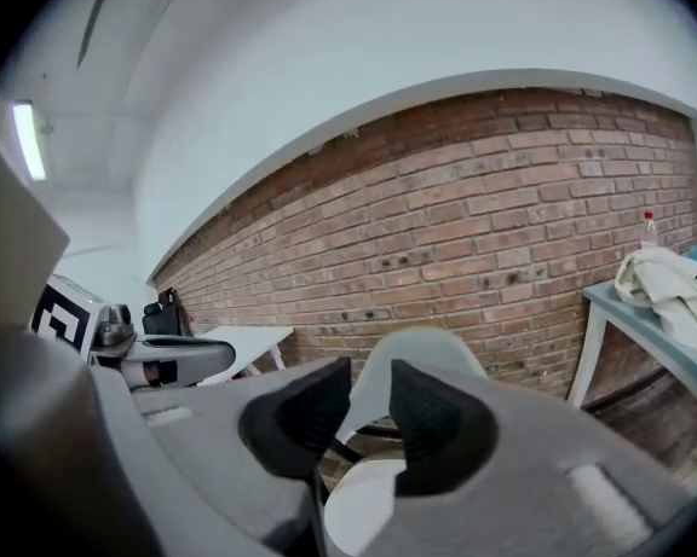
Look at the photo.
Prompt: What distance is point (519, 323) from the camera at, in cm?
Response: 46.0 centimetres or so.

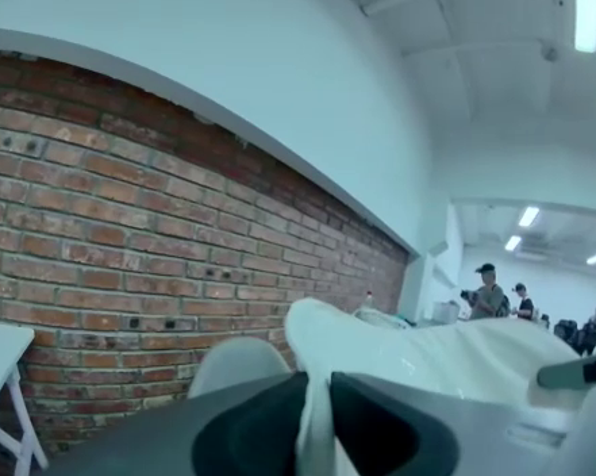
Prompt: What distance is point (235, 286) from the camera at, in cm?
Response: 71.1 centimetres or so.

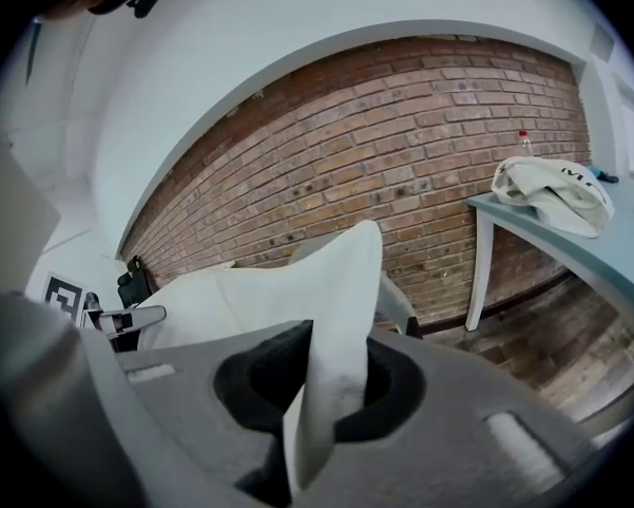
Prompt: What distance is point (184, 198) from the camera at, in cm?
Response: 80.1 centimetres or so.

